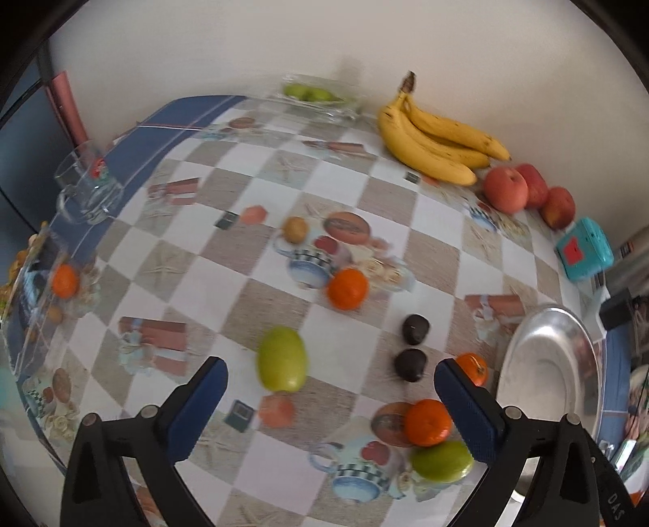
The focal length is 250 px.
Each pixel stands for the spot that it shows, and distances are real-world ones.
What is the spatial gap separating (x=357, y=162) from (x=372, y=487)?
37.5cm

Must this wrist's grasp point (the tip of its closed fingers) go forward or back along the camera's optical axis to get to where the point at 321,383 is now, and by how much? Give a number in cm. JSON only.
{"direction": "forward", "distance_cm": 6.7}

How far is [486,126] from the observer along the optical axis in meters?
0.309

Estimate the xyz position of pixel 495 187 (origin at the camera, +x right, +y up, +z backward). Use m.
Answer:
(0.239, 0.141, -0.278)

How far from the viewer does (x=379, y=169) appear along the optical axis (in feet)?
1.016

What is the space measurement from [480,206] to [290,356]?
325mm

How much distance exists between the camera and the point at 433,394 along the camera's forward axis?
0.197 metres

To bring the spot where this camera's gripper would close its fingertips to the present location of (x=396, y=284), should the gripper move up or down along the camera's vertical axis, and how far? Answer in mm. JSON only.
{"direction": "up", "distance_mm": 35}

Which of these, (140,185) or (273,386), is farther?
(140,185)

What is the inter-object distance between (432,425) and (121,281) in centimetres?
34.7

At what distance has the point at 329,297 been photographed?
0.211 meters

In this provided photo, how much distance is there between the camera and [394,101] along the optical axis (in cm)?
28.9

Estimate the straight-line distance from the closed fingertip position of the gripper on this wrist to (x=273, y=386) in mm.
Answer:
67

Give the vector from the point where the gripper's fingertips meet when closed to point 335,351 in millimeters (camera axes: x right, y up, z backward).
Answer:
(6, -22, -79)

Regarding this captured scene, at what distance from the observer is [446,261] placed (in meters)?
0.255

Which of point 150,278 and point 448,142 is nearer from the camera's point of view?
point 150,278

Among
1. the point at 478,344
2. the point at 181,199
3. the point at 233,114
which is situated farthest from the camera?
the point at 233,114

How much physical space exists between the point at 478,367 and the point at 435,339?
52 millimetres

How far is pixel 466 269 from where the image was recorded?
0.253 meters

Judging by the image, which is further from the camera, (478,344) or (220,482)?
(478,344)

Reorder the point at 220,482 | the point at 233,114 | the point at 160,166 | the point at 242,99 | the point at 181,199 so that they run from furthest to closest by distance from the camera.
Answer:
the point at 242,99 > the point at 233,114 > the point at 160,166 > the point at 181,199 > the point at 220,482

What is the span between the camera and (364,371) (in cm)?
20.4

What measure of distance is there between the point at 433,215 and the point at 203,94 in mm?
608

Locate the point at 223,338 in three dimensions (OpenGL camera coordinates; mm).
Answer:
(-94, -48, -206)

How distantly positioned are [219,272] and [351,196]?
6.85 inches

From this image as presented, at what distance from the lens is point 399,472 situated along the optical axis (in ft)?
0.540

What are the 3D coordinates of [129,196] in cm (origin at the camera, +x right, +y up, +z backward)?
(-30.8, 13.8, -27.5)
